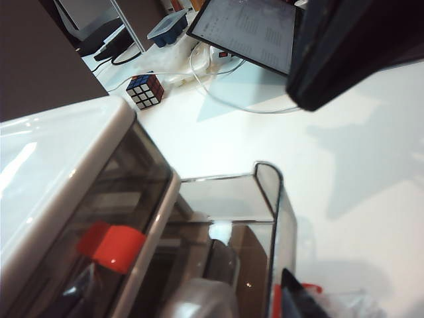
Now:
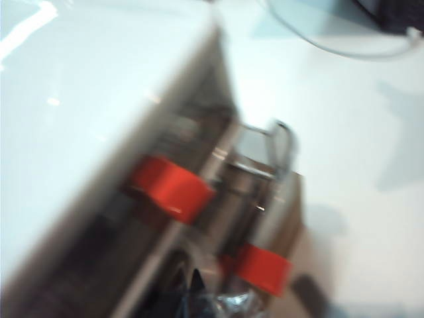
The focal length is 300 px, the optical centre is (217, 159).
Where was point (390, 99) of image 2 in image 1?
[322, 136]
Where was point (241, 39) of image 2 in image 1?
[190, 123]
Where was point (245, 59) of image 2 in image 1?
[196, 138]
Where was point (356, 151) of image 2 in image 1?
[306, 188]
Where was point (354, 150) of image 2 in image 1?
[305, 187]
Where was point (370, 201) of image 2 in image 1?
[331, 229]
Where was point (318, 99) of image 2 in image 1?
[264, 153]
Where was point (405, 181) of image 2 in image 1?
[355, 201]
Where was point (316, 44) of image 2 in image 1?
[251, 110]
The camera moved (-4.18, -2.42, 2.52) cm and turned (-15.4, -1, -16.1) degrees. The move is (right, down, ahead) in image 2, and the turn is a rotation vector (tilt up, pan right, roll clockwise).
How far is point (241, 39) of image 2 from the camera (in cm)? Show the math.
In image 1: (190, 123)
Lens distortion: small
Without the rotation = (190, 123) rotated by (15.4, 1, 16.1) degrees = (217, 31)
Shift in x = 217 - 241 = -24 px
Pixels from centre = 217 - 217 = 0 px
Depth = (focal length * move right - pixels from centre * move ahead) / shift = (300 * (-4.18) - 0 * 2.52) / (-24) = (-1254 - 0) / (-24) = -1254 / (-24) = 52.2 cm
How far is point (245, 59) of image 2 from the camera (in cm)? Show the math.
In image 1: (196, 138)
Lens distortion: small
Without the rotation = (196, 138) rotated by (15.4, 1, 16.1) degrees = (219, 50)
Shift in x = 219 - 245 = -26 px
Pixels from centre = 219 - 217 = 2 px
Depth = (focal length * move right - pixels from centre * move ahead) / shift = (300 * (-4.18) - 2 * 2.52) / (-26) = (-1254 - 5.04) / (-26) = -1259.04 / (-26) = 48.4 cm
